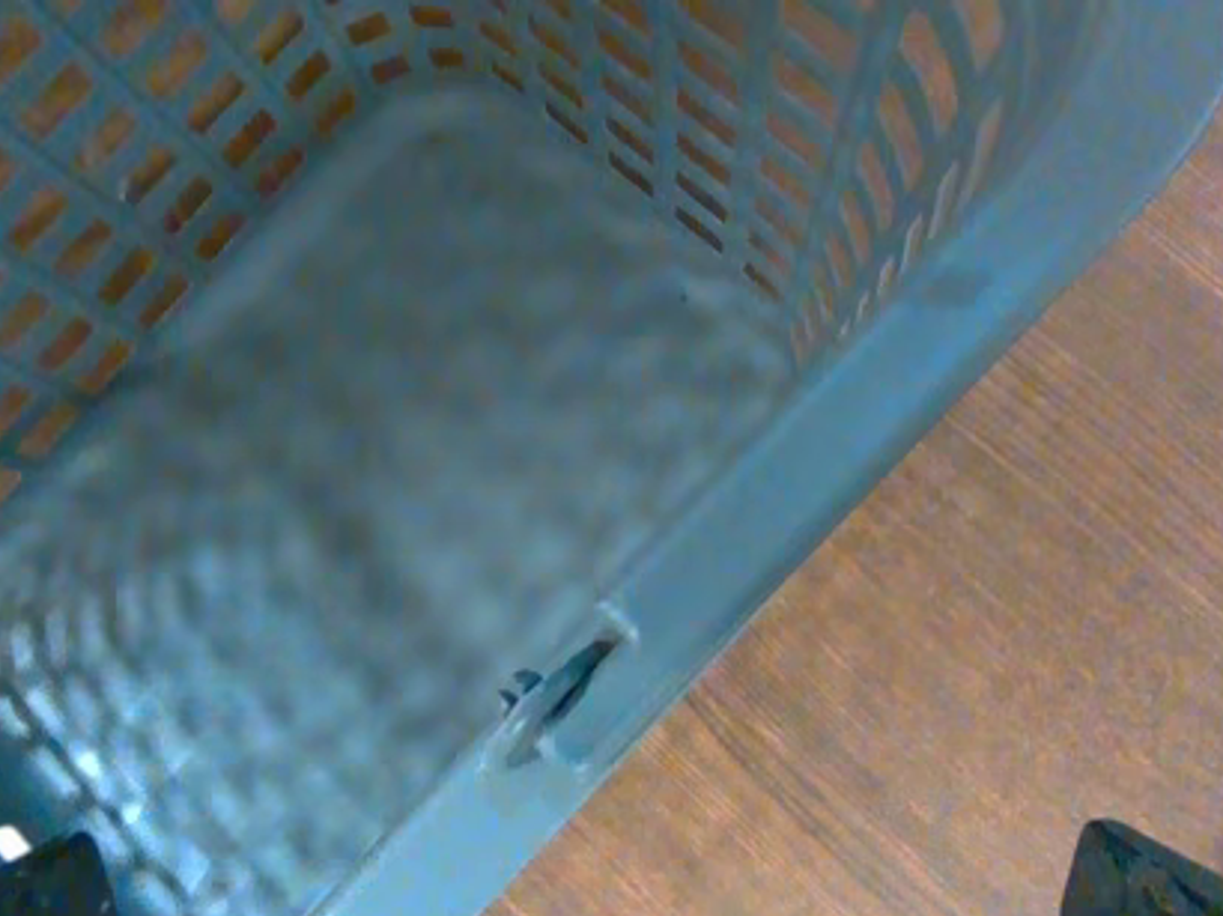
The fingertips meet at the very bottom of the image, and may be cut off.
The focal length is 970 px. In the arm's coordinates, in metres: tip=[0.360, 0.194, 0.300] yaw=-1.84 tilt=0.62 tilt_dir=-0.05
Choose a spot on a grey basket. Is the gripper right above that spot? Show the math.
Grey basket: at (836, 449)
Where the gripper would land: (709, 735)
Gap right in the picture ≈ 0.028 m
Gap up in the picture ≈ 0.051 m
Picture right, in the arm's axes = (cos(yaw), sin(yaw)) = (cos(-1.84), sin(-1.84)) = (-0.266, -0.964)
Picture up, in the arm's axes = (-sin(yaw), cos(yaw)) = (0.964, -0.266)
Move = gap right × picture right + gap up × picture up = 0.028 × (-0.266, -0.964) + 0.051 × (0.964, -0.266) = (0.042, -0.041) m
New position = tip + move = (0.360, 0.194) + (0.042, -0.041) = (0.402, 0.153) m
Distance to move = √(0.042² + (-0.041)²) = 0.059 m
Lined up (within 0.02 m)? 0.059 ≥ 0.02, so no
